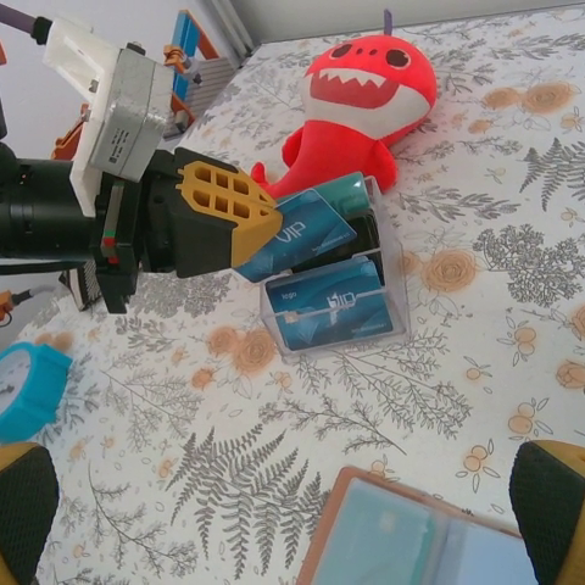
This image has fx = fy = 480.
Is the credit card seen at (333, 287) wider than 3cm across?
Yes.
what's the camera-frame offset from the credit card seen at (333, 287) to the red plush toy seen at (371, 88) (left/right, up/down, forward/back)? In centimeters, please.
Right: 4.1cm; up: 17.6cm; forward: 6.3cm.
